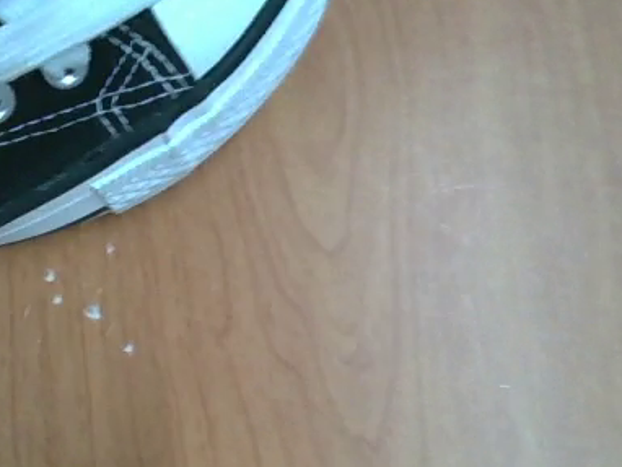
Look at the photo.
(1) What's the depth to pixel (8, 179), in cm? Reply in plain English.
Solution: Its depth is about 12.7 cm.
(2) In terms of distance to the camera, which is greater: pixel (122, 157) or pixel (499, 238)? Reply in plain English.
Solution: Pixel (499, 238), it's more distant.
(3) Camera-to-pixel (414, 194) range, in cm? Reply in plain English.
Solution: Close to 18.0 cm.
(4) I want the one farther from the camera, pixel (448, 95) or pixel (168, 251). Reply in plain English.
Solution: I think pixel (448, 95).
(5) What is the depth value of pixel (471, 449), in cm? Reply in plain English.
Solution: That's 16.5 cm.
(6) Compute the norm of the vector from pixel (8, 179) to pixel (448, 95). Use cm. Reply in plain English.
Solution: The distance is about 12.1 cm.
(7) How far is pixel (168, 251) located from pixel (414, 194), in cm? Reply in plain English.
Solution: roughly 6.8 cm
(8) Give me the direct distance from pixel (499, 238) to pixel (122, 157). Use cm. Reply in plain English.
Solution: The distance is about 10.3 cm.
